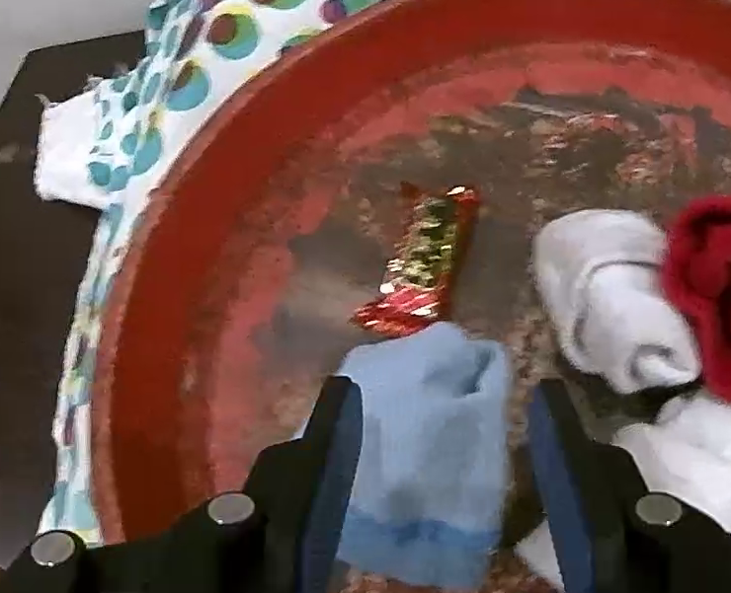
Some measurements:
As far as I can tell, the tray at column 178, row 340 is 21.5 cm from the camera.
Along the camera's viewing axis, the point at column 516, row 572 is 17.1 cm out.
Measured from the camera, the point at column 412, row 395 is 15.3 cm away.
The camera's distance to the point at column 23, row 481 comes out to 37.7 cm.
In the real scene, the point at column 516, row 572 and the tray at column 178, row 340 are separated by 14.0 cm, point to point.
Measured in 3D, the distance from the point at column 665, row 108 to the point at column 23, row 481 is 46.0 cm.
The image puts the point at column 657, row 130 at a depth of 21.8 cm.
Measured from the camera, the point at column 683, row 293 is 14.0 cm away.
